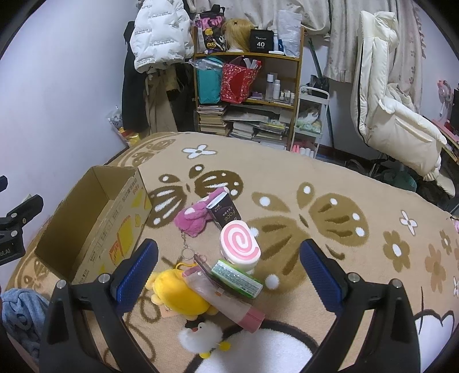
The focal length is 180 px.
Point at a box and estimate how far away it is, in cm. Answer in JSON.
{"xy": [117, 210], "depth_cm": 24.1}
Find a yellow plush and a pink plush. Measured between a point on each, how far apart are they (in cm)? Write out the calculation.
Yellow plush: pixel (172, 293), depth ≈ 20.4 cm
Pink plush: pixel (190, 220), depth ≈ 30.2 cm
Difference across the image ≈ 8.8 cm
Depth difference = 30.2 − 20.4 = 9.8 cm
Straight-line distance = √(difference across the image² + depth difference²) = √(8.8² + 9.8²) = 13.2 cm
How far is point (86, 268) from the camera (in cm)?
16.1
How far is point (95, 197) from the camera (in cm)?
32.9
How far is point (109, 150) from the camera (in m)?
1.151
